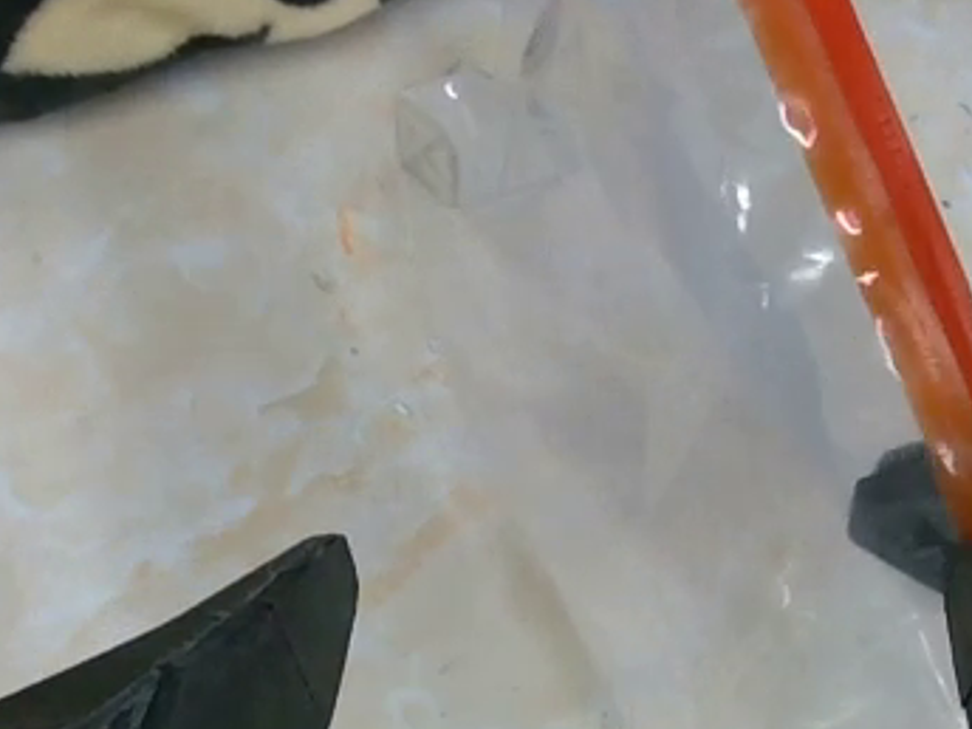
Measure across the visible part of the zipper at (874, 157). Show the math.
True size ≈ 1.2 cm
Edge pixels: (818, 180), (909, 143)
Apparent size = √((909 - 818)² + (180 - 143)²) = 98 px
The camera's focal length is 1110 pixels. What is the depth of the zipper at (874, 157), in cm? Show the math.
Distance = focal length · true size / apparent size = 1110 · 1.2 / 98 = 13.6 cm
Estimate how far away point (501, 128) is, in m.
0.371
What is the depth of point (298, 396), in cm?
33.6
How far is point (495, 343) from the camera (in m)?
0.356
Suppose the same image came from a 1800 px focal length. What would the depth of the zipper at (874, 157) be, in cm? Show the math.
Distance = focal length · true size / apparent size = 1800 · 1.2 / 98 = 22.0 cm
